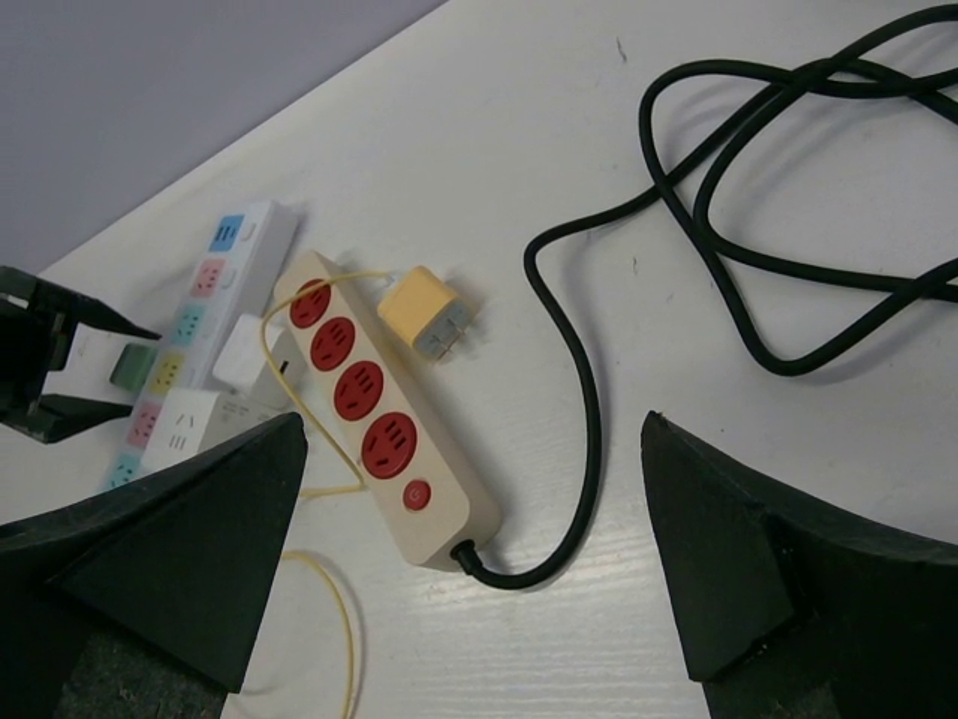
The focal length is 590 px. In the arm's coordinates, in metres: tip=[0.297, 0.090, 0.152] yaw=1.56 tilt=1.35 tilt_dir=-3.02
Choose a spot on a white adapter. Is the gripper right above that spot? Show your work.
White adapter: at (241, 367)
Going straight down, the gripper lands at: (654, 517)
Error right in the image ≈ -0.265 m
Error up in the image ≈ 0.119 m
Image right, in the arm's axes = (cos(yaw), sin(yaw)) = (cos(1.56), sin(1.56)) = (0.011, 1.000)
Image up, in the arm's axes = (-sin(yaw), cos(yaw)) = (-1.000, 0.011)
Move = error right · image right + error up · image up = -0.265 · (0.011, 1.000) + 0.119 · (-1.000, 0.011) = (-0.122, -0.264) m
Target = tip + move = (0.297, 0.090) + (-0.122, -0.264) = (0.175, -0.174) m
Distance to move = √((-0.122)² + (-0.264)²) = 0.291 m
Lined up (within 0.02 m)? 0.291 ≥ 0.02, so no
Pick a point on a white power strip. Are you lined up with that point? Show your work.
White power strip: at (434, 502)
Going straight down, the gripper lands at: (654, 517)
Error right in the image ≈ -0.098 m
Error up in the image ≈ 0.012 m
Image right, in the arm's axes = (cos(yaw), sin(yaw)) = (cos(1.56), sin(1.56)) = (0.011, 1.000)
Image up, in the arm's axes = (-sin(yaw), cos(yaw)) = (-1.000, 0.011)
Move = error right · image right + error up · image up = -0.098 · (0.011, 1.000) + 0.012 · (-1.000, 0.011) = (-0.013, -0.098) m
Target = tip + move = (0.297, 0.090) + (-0.013, -0.098) = (0.284, -0.008) m
Distance to move = √((-0.013)² + (-0.098)²) = 0.099 m
Lined up (within 0.02 m)? 0.099 ≥ 0.02, so no
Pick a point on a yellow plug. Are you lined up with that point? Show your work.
Yellow plug: at (424, 310)
Going straight down, the gripper lands at: (654, 517)
Error right in the image ≈ -0.110 m
Error up in the image ≈ 0.122 m
Image right, in the arm's axes = (cos(yaw), sin(yaw)) = (cos(1.56), sin(1.56)) = (0.011, 1.000)
Image up, in the arm's axes = (-sin(yaw), cos(yaw)) = (-1.000, 0.011)
Move = error right · image right + error up · image up = -0.110 · (0.011, 1.000) + 0.122 · (-1.000, 0.011) = (-0.123, -0.109) m
Target = tip + move = (0.297, 0.090) + (-0.123, -0.109) = (0.174, -0.019) m
Distance to move = √((-0.123)² + (-0.109)²) = 0.164 m
Lined up (within 0.02 m)? 0.164 ≥ 0.02, so no
